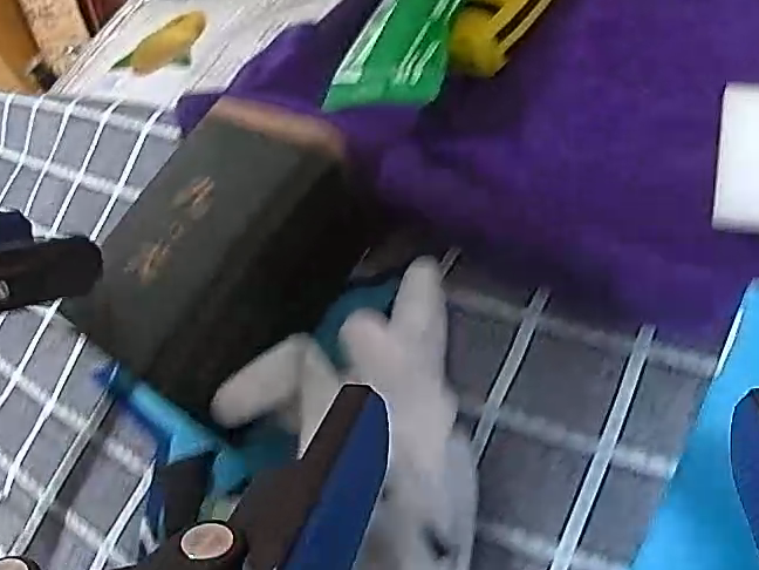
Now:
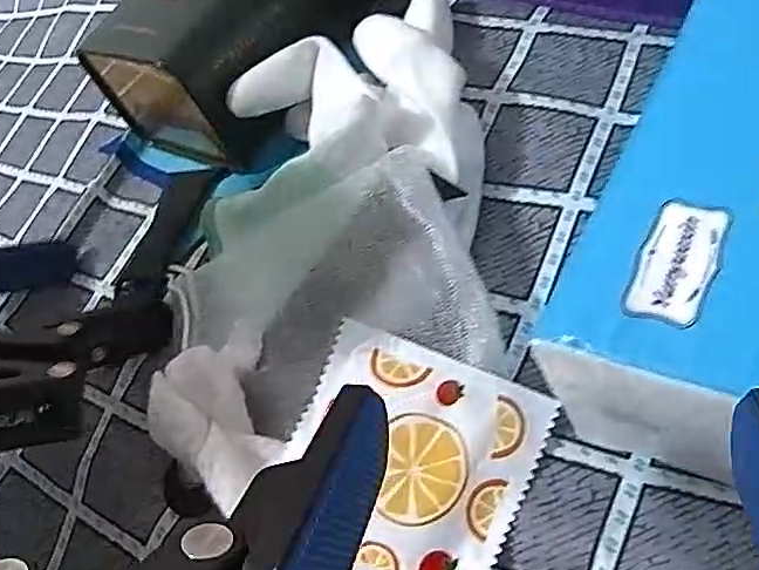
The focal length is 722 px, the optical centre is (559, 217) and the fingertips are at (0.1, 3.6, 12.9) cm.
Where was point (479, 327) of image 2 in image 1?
out of view
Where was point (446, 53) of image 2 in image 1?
[439, 375]
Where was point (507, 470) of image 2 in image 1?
out of view
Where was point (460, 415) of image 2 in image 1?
out of view
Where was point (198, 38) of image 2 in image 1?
[176, 336]
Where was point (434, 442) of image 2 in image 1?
out of view
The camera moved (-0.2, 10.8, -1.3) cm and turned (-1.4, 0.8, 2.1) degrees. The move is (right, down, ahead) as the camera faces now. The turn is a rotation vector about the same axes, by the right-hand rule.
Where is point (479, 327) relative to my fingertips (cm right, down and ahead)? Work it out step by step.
In image 1: out of view, so can't triangulate
Estimated depth ≈ 19.4 cm
Right of the camera = (x - centre x) × depth / focal length = (479 - 559) × 19.4 / 722 = -2.1 cm
Down from the camera = (y - centre y) × depth / focal length = (327 - 217) × 19.4 / 722 = 3.0 cm
Offset = (right, down, depth) - fingertips = (-2.1, 3.0, 19.4) - (0.1, 3.6, 12.9) = (-2.2, -0.6, 6.5) cm
Between the fingers? no
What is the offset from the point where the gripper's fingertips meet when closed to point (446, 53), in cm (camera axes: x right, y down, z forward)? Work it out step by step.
In image 1: (439, 375)
Lens distortion: small
With the camera's turn undone = (439, 375) rotated by (1.4, -0.8, -2.1) degrees = (435, 361)
Shift in y = 361 - 53 = 308 px
Pixels from centre = 361 - 217 = 144 px
Depth = (focal length × move down - pixels from centre × move ahead) / shift = (722 × 10.8 - 144 × (-1.3)) / 308 = (7797.6 - (-187.2)) / 308 = 7984.8 / 308 = 25.9 cm
Right of the camera ≈ -4.2 cm
Down from the camera ≈ -6.0 cm
Offset = (right, down, depth) - fingertips = (-4.2, -6.0, 25.9) - (0.1, 3.6, 12.9) = (-4.3, -9.6, 13.0) cm
Between the fingers? no
